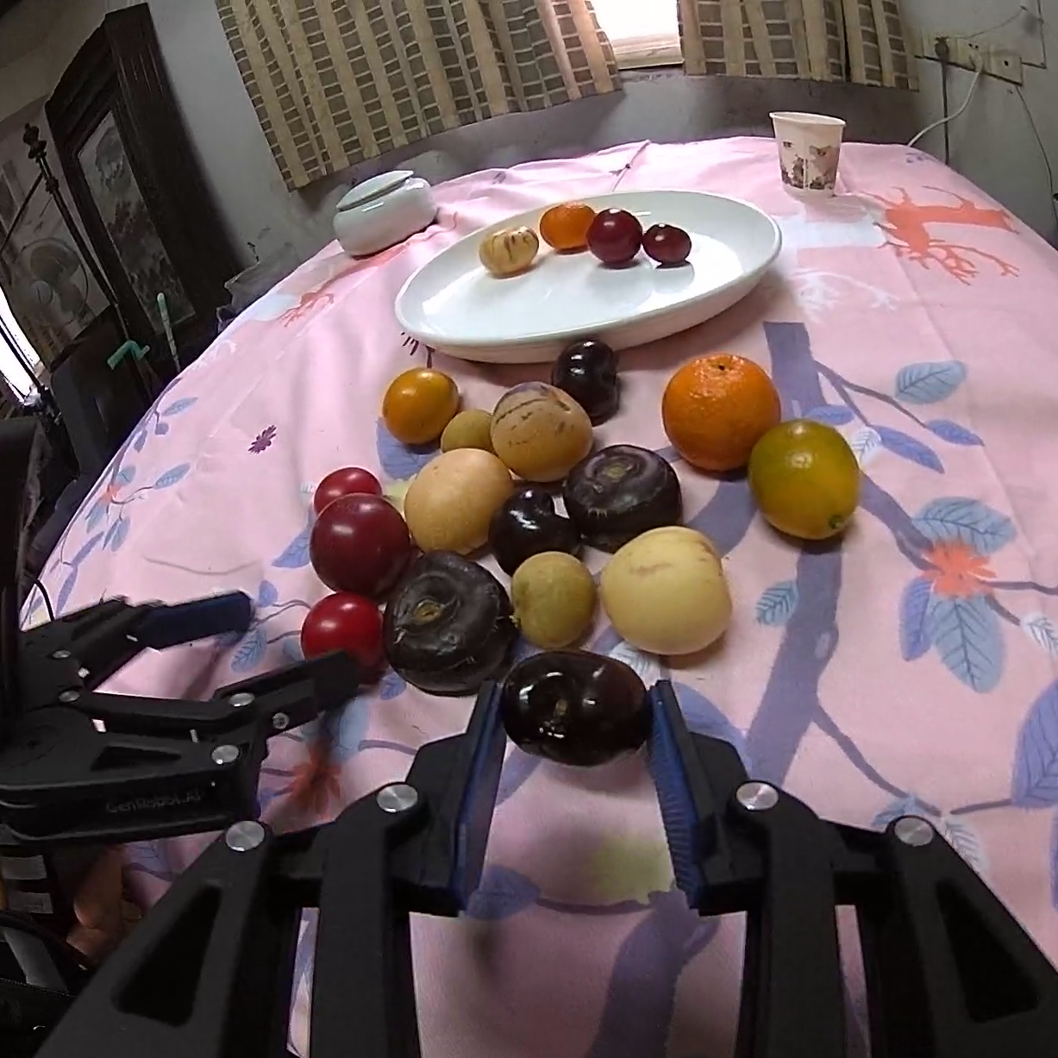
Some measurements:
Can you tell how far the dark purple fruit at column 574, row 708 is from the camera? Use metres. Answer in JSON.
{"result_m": 0.107}
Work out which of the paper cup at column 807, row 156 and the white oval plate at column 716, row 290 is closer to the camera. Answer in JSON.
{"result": "white oval plate"}
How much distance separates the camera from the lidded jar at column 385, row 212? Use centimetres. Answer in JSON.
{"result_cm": 50.8}
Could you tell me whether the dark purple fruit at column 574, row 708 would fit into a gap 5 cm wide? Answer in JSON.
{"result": true}
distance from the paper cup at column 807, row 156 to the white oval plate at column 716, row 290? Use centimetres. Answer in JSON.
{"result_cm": 30.2}
